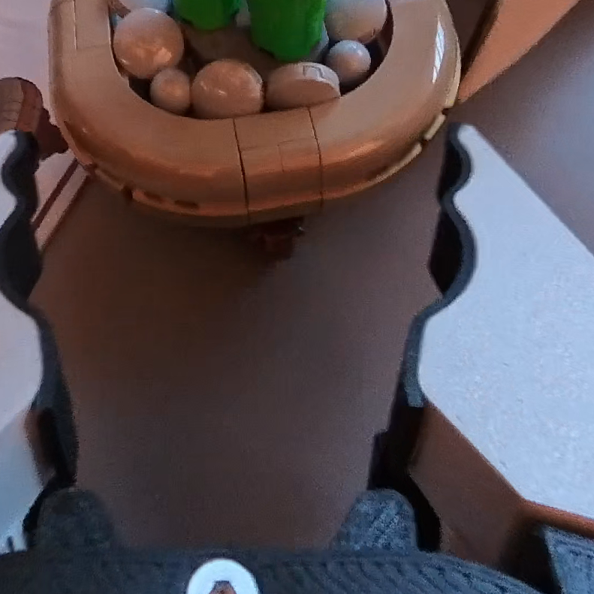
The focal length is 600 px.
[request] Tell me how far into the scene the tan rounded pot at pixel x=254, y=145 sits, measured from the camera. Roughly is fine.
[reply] 12 cm.
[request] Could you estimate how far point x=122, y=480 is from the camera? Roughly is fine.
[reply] 15 cm.
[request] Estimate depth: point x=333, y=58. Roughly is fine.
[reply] 13 cm.
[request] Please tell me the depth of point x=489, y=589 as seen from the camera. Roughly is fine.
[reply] 6 cm.
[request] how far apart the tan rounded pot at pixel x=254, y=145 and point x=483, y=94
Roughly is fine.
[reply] 10 cm.
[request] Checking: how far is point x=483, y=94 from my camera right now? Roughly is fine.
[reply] 19 cm.
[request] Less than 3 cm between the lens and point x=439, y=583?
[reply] No.
